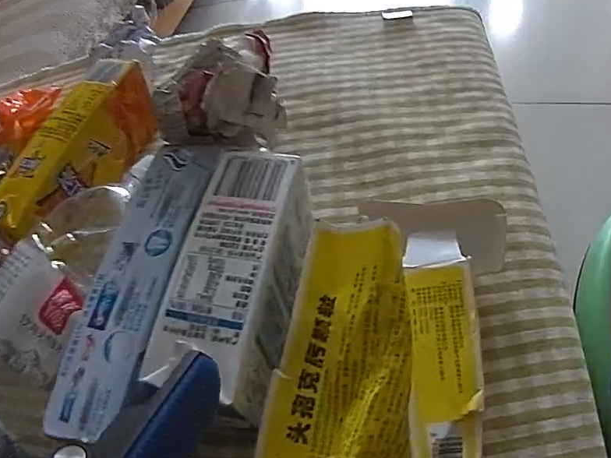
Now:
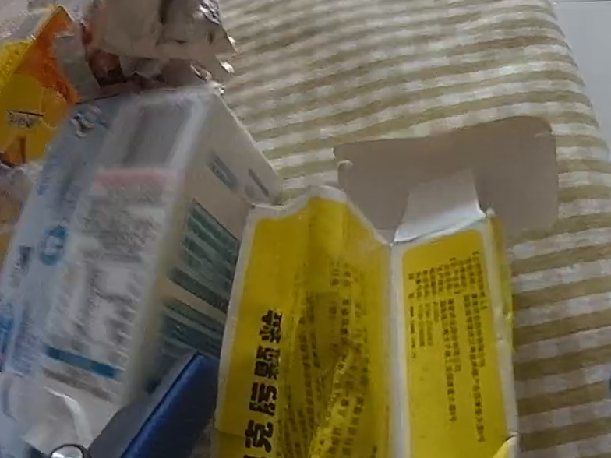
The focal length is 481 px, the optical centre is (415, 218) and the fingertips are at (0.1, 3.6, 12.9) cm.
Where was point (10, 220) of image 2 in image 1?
[106, 222]
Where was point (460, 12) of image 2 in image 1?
[447, 118]
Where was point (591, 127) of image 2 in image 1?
[535, 204]
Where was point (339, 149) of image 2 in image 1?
[362, 206]
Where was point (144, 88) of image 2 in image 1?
[221, 143]
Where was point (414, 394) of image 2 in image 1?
[416, 362]
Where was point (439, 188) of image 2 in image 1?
[430, 237]
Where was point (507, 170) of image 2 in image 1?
[477, 230]
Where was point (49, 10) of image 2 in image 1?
[124, 62]
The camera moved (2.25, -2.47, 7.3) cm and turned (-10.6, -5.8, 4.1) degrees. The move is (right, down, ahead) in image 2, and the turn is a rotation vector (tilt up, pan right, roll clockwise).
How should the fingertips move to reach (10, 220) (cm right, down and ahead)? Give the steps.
Match in image 1: (106, 222)
Lens distortion: too large to triangulate
Depth ≈ 13.9 cm
Right of the camera ≈ -16.0 cm
Down from the camera ≈ 0.1 cm
From the fingertips = (right, down, depth) − fingertips = (-16.0, 0.1, 13.9) − (0.1, 3.6, 12.9) = (-16.1, -3.5, 1.0) cm
Is that point where the fingertips would close? no
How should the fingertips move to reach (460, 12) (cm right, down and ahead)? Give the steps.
Match in image 1: (447, 118)
Lens distortion: too large to triangulate
Depth ≈ 19.3 cm
Right of the camera ≈ 1.9 cm
Down from the camera ≈ -8.8 cm
From the fingertips = (right, down, depth) − fingertips = (1.9, -8.8, 19.3) − (0.1, 3.6, 12.9) = (1.8, -12.4, 6.4) cm
Is that point where the fingertips would close? no
